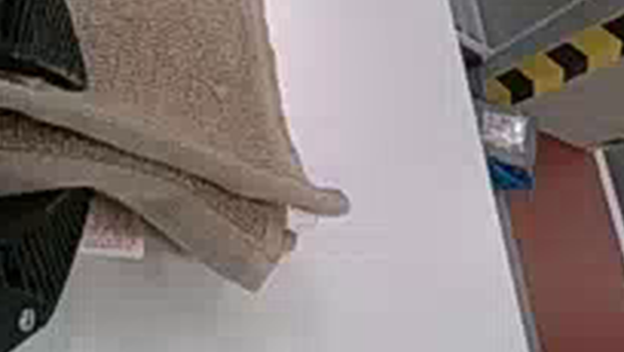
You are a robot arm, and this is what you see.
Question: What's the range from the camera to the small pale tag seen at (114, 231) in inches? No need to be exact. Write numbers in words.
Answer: Eight inches

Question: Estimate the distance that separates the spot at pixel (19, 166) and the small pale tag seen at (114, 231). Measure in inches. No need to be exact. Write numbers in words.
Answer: Two inches

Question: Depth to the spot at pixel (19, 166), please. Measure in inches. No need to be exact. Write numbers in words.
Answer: Seven inches

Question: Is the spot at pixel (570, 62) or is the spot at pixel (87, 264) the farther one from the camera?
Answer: The spot at pixel (570, 62)

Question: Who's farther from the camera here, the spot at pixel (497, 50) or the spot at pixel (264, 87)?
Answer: The spot at pixel (497, 50)

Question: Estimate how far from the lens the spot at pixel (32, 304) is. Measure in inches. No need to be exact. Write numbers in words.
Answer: Seven inches

